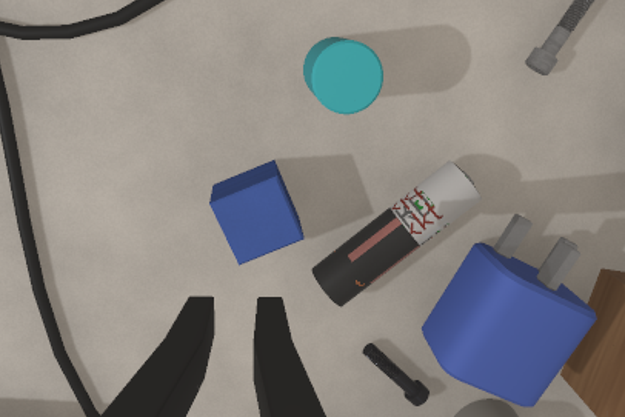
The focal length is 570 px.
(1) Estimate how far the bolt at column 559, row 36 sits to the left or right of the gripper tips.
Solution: 10.7 centimeters to the right
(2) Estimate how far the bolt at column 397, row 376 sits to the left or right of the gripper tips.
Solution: 5.7 centimeters to the right
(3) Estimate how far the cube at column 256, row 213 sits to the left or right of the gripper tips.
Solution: 0.3 centimeters to the right
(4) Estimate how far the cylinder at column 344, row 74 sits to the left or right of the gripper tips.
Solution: 3.0 centimeters to the right
